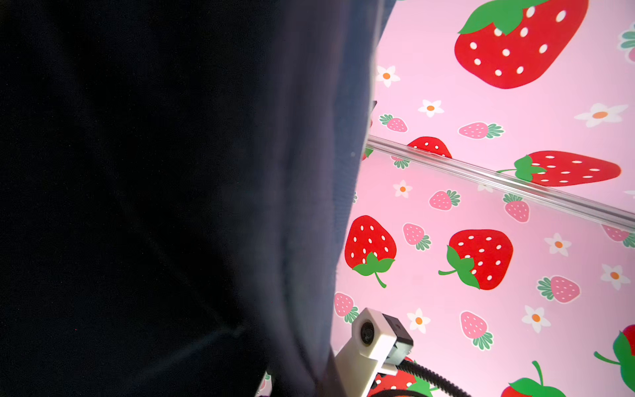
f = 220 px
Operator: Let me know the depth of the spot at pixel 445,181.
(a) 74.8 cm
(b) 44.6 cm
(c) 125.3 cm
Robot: (a) 74.8 cm
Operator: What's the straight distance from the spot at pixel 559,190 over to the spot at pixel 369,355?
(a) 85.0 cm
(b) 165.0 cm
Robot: (a) 85.0 cm
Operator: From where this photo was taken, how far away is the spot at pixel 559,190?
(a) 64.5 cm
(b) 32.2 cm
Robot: (a) 64.5 cm
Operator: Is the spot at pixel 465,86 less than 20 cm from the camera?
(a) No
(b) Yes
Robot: (a) No
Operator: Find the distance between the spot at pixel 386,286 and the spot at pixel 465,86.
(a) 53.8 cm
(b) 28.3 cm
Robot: (a) 53.8 cm
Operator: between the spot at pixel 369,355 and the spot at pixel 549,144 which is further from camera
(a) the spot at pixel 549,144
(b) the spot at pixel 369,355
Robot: (a) the spot at pixel 549,144
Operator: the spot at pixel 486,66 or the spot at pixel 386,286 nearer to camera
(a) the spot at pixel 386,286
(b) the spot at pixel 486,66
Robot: (b) the spot at pixel 486,66
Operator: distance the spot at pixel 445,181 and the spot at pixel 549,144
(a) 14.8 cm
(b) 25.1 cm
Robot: (b) 25.1 cm
